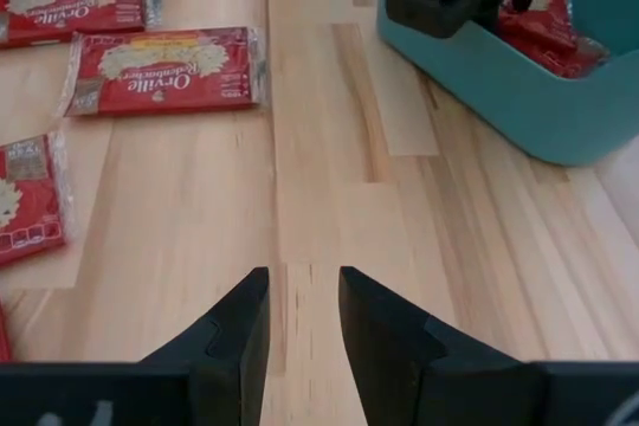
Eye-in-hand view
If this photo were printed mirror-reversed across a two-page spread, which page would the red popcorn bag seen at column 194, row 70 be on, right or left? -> right
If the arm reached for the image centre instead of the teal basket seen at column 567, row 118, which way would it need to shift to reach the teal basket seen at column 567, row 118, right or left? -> right
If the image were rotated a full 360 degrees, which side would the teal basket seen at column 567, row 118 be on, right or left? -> right
